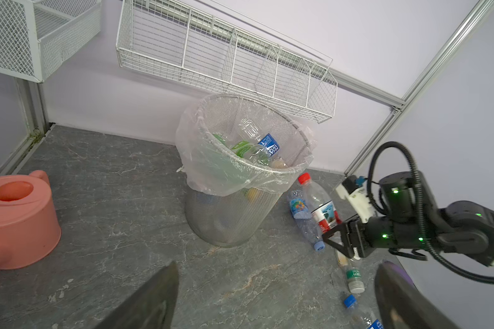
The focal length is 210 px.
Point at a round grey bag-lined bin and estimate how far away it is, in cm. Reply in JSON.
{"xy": [235, 188], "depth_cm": 37.3}
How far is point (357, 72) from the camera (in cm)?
75.9
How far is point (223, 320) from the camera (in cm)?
42.6
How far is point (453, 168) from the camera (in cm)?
71.8
